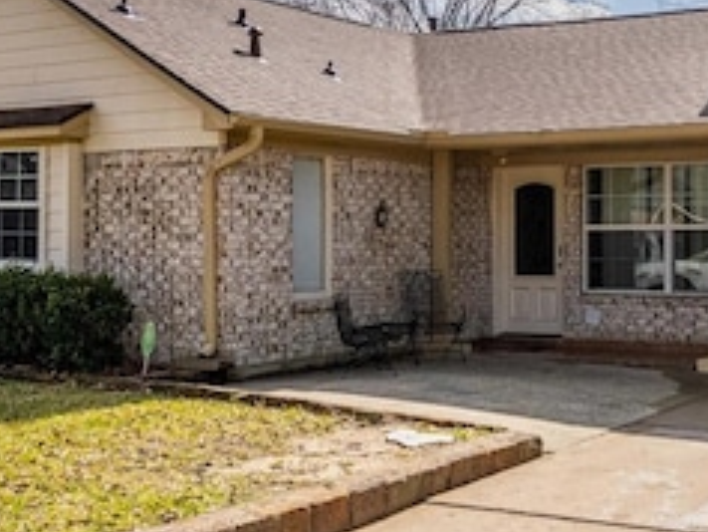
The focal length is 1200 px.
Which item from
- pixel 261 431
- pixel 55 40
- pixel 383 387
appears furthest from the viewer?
pixel 55 40

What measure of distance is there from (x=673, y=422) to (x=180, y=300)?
5.04 metres

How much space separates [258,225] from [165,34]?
2.31 meters

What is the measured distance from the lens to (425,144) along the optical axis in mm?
13106

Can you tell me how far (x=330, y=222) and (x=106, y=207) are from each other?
2.20 metres

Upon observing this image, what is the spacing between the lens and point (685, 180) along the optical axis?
1281 cm

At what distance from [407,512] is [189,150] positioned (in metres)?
5.95

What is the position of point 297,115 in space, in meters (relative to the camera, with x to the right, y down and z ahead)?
(-0.51, -1.45, 11.79)

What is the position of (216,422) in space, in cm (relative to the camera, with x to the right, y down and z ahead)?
(-95, 112, 901)

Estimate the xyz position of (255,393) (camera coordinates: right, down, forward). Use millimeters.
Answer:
(-784, 1057, 10391)

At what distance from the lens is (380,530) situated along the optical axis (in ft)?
21.1

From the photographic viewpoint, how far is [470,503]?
6.91 meters

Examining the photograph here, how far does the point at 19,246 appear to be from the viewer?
43.9 feet

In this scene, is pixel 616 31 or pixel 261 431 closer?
pixel 261 431

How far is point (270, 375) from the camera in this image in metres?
12.0

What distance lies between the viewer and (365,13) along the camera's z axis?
31.4 m

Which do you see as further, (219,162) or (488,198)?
(488,198)

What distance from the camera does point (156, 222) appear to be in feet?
40.1

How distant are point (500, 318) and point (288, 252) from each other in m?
3.04

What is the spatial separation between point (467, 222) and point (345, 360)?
2501mm

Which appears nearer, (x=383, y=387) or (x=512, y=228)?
(x=383, y=387)

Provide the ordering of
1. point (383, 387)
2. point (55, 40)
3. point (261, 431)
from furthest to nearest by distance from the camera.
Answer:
point (55, 40), point (383, 387), point (261, 431)

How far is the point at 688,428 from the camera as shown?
8.93 meters
